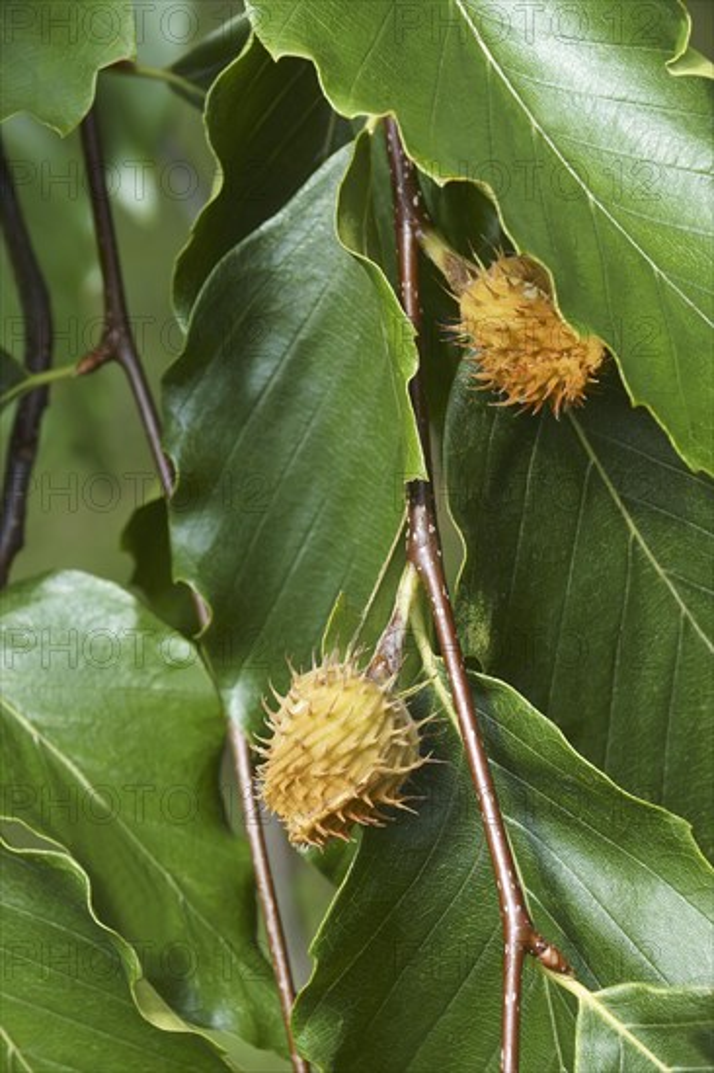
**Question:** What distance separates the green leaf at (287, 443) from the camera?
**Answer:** 38.1 centimetres

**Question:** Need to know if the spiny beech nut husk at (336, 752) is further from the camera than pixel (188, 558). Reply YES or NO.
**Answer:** NO

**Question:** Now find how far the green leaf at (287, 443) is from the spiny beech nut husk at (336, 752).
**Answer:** 7.8 centimetres

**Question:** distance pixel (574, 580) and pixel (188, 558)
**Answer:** 5.5 centimetres

